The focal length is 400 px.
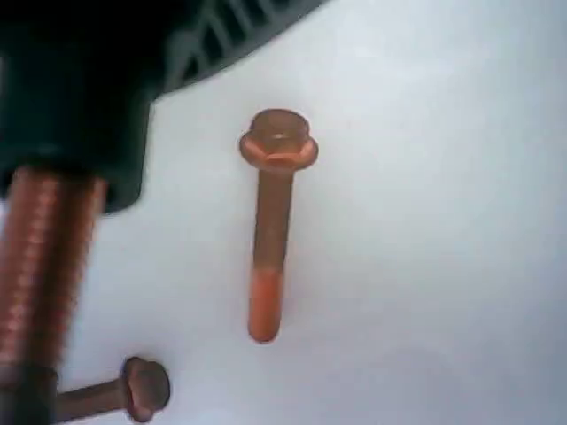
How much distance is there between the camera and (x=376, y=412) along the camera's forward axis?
0.966ft

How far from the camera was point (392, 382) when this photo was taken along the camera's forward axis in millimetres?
300

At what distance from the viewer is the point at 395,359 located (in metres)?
0.300

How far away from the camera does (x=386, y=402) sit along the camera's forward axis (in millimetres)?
297

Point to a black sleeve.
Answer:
(72, 98)

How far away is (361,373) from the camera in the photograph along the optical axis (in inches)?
11.71
